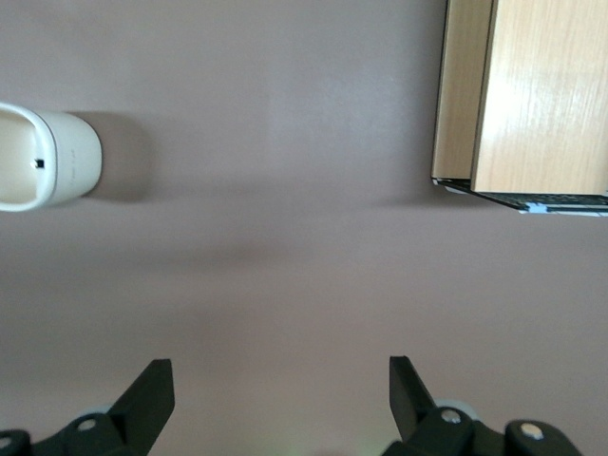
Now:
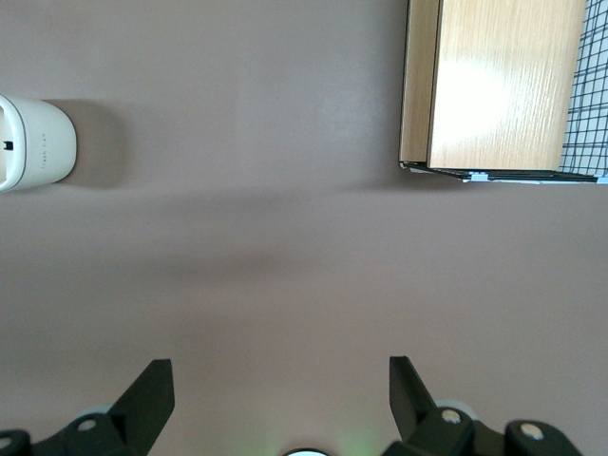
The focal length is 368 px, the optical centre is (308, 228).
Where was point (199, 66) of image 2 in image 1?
[230, 78]
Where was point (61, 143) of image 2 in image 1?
[88, 157]
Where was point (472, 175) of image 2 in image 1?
[530, 206]
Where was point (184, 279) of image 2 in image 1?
[209, 294]
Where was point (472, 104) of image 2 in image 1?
[520, 127]
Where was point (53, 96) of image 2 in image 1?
[79, 108]
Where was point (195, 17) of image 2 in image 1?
[226, 28]
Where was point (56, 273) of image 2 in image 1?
[78, 287]
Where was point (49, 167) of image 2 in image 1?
[77, 182]
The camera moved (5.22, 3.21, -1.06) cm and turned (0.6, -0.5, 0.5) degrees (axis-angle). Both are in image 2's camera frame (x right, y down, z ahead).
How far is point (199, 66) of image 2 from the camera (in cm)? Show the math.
In image 1: (230, 78)
Lens distortion: small
Corrected for the turn = (230, 78) rotated by (-0.6, 0.5, -0.5) degrees = (232, 83)
Parallax in x = 232 − 199 = 33 px
Pixels from centre = 232 − 308 = -76 px
Depth = (focal length × move right − pixels from centre × move ahead) ÷ parallax = (368 × 5.22 − (-76) × (-1.06)) ÷ 33 = (1920.96 − 80.56) ÷ 33 = 1840.4 ÷ 33 = 55.8 cm
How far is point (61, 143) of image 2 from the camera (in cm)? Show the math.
In image 1: (88, 157)
Lens distortion: small
Corrected for the turn = (88, 157) rotated by (-0.6, 0.5, -0.5) degrees = (92, 163)
Parallax in x = 92 − 61 = 31 px
Pixels from centre = 92 − 308 = -216 px
Depth = (focal length × move right − pixels from centre × move ahead) ÷ parallax = (368 × 5.22 − (-216) × (-1.06)) ÷ 31 = (1920.96 − 228.96) ÷ 31 = 1692 ÷ 31 = 54.6 cm
